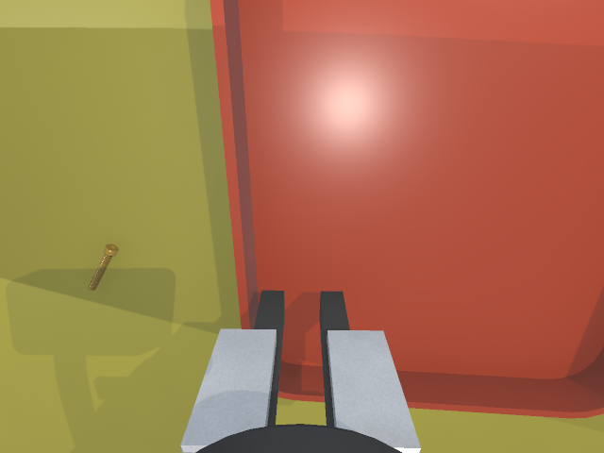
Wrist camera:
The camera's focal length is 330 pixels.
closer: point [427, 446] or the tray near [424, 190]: the tray near [424, 190]
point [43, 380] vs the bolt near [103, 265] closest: the bolt near [103, 265]
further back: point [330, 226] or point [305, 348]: point [305, 348]
